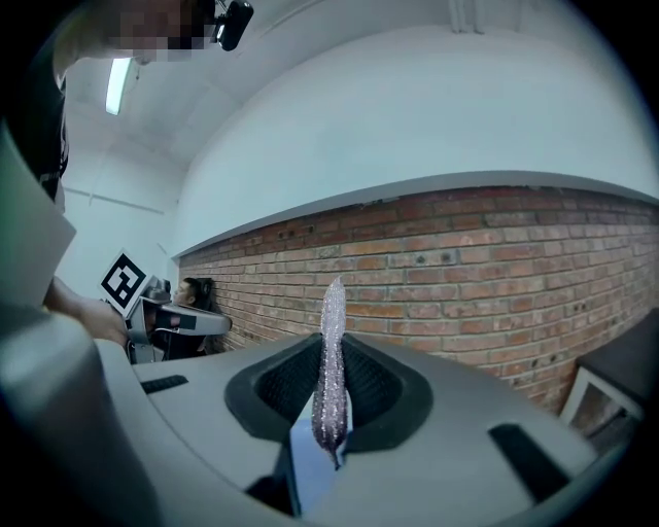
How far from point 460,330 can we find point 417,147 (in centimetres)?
60.6

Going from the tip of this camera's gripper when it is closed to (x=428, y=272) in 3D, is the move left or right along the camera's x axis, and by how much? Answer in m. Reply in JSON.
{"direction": "right", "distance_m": 0.333}

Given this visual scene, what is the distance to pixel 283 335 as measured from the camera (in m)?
0.722

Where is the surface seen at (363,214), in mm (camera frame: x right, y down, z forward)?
(128, -179, 603)

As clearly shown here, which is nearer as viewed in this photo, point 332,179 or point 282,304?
point 332,179

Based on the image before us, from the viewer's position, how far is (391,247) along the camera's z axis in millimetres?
543

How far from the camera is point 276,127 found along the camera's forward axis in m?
0.750

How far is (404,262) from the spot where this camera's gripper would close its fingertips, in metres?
0.488

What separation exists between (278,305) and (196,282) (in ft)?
2.637

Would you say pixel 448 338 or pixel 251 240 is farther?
pixel 251 240

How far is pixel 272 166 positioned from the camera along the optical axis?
69.3 cm

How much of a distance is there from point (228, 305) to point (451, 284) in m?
1.288

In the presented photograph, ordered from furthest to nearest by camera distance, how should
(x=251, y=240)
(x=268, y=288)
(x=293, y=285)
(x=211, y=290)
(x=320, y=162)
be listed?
1. (x=211, y=290)
2. (x=251, y=240)
3. (x=268, y=288)
4. (x=293, y=285)
5. (x=320, y=162)

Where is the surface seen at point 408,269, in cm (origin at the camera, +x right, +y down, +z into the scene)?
(26.4, 3.3, 50.9)

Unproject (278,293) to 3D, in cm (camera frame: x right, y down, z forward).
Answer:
(-26.9, 17.4, 76.2)

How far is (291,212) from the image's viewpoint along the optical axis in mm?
636

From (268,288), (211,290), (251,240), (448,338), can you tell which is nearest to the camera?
(448,338)

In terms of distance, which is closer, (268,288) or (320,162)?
(320,162)

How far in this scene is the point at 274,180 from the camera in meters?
0.668

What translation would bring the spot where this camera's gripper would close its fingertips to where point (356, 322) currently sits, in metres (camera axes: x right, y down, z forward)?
(0.102, 0.186, 0.460)

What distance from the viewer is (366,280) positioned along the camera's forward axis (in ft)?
1.878

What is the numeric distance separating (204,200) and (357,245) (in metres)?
1.438

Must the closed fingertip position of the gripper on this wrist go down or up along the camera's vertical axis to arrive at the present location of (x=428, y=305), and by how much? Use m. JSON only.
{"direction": "down", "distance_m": 0.099}

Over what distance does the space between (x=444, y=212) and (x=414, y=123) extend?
1.093 feet

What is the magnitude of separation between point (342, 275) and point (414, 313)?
0.300m

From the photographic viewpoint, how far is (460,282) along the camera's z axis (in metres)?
0.424

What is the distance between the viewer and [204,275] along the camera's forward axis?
1.251m
